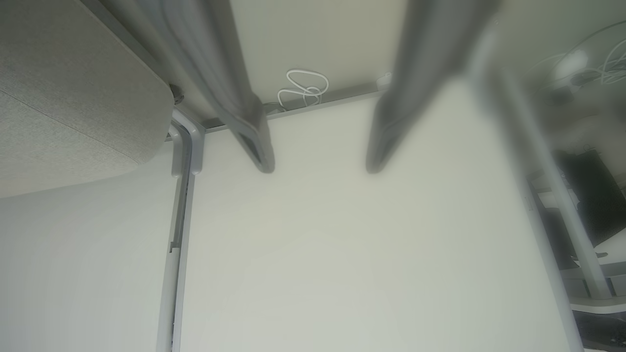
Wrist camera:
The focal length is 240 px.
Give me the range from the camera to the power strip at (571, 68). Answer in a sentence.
The power strip at (571, 68) lies at roughly 79.7 cm from the camera.
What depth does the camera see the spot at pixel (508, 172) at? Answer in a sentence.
The distance from the camera to the spot at pixel (508, 172) is 62.1 cm.
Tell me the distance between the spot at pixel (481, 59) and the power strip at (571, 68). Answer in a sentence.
A straight line from the spot at pixel (481, 59) to the power strip at (571, 68) would be 46.7 cm long.
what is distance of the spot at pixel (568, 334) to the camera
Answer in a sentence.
Looking through the camera, the spot at pixel (568, 334) is about 47.8 cm away.
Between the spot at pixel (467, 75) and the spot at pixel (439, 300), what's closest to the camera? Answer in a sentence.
Measured from the camera, the closer of the spot at pixel (467, 75) and the spot at pixel (439, 300) is the spot at pixel (439, 300).
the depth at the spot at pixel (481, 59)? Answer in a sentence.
Seen from the camera, the spot at pixel (481, 59) lies at a depth of 66.9 cm.
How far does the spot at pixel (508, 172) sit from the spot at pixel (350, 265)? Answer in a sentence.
As the crow flies, the spot at pixel (350, 265) to the spot at pixel (508, 172) is 48.7 cm.
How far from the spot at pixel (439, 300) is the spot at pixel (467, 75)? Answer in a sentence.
Measured point to point, the spot at pixel (467, 75) and the spot at pixel (439, 300) are 66.6 cm apart.
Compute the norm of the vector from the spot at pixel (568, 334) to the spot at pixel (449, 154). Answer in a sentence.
Going straight from the spot at pixel (568, 334) to the spot at pixel (449, 154) covers 48.9 cm.
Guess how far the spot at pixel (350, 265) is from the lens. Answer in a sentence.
The distance between the lens and the spot at pixel (350, 265) is 62.8 cm.
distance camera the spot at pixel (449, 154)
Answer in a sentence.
The camera is separated from the spot at pixel (449, 154) by 67.2 cm.
